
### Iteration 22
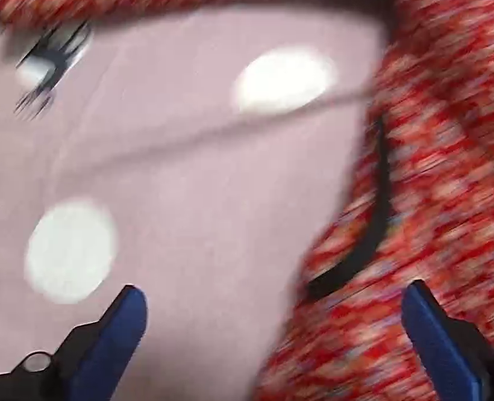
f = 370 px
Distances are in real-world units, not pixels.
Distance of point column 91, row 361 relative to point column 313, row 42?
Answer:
They're about 25.8 centimetres apart.

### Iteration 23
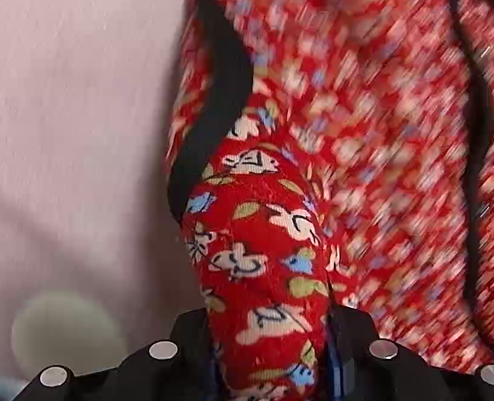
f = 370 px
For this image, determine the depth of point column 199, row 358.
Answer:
Roughly 8.2 centimetres from the viewpoint.
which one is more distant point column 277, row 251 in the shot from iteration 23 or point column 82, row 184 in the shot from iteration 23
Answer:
It's point column 82, row 184 in the shot from iteration 23.
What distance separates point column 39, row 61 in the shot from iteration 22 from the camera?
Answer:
Roughly 25.9 centimetres.
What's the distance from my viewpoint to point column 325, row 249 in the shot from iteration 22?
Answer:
Point column 325, row 249 in the shot from iteration 22 sits about 21.4 centimetres away.
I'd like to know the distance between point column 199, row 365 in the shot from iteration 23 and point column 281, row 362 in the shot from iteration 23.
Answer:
They're about 2.0 centimetres apart.
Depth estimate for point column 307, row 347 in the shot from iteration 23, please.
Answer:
About 8.6 centimetres.
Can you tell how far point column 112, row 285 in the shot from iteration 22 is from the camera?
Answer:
Its depth is about 22.0 centimetres.
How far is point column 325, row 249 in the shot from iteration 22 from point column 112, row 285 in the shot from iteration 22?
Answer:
I'd say 13.3 centimetres.
